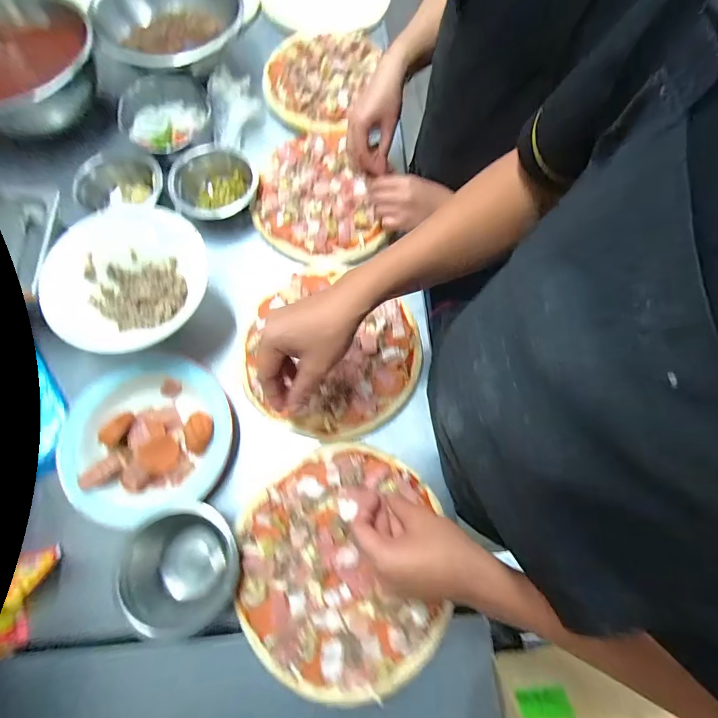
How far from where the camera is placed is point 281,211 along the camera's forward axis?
582 millimetres

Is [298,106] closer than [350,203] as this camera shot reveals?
No

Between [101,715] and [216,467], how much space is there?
0.289m

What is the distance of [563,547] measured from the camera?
0.712ft

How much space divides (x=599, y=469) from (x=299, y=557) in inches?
14.06

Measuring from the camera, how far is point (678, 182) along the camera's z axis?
15.8 cm

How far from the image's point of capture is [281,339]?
356 millimetres

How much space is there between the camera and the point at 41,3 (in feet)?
1.977

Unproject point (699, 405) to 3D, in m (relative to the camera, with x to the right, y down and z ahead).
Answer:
(0.136, 0.019, 0.151)

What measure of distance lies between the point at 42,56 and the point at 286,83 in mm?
417

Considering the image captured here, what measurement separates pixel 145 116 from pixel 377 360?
0.560 metres

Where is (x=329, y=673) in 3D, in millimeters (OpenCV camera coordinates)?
(-30, 320, 385)

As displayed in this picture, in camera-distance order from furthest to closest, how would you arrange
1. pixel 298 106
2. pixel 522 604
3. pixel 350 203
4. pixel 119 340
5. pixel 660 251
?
pixel 298 106 > pixel 350 203 > pixel 119 340 > pixel 522 604 > pixel 660 251

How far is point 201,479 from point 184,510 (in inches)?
1.62

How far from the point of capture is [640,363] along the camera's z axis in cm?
16.9

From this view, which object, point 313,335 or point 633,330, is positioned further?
point 313,335

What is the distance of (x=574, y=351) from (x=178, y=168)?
62.4cm

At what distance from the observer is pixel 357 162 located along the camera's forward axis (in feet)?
1.870

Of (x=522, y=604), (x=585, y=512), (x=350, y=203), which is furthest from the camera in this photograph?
(x=350, y=203)

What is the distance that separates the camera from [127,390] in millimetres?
502

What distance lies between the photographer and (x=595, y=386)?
0.184 metres

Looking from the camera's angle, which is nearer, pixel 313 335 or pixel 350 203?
pixel 313 335

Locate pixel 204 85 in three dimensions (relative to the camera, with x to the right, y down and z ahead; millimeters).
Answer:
(-260, -460, 635)
